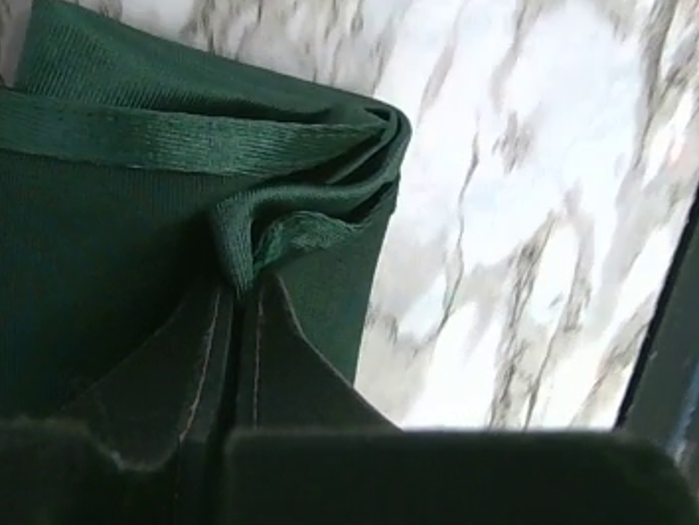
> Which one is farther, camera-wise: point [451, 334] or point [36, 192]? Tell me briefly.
Between point [451, 334] and point [36, 192], the object deeper in the scene is point [451, 334].
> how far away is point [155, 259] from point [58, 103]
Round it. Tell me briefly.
Point [58, 103] and point [155, 259] sit about 0.03 m from each other.
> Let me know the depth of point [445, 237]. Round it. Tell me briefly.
In this image, the depth of point [445, 237] is roughly 0.21 m.
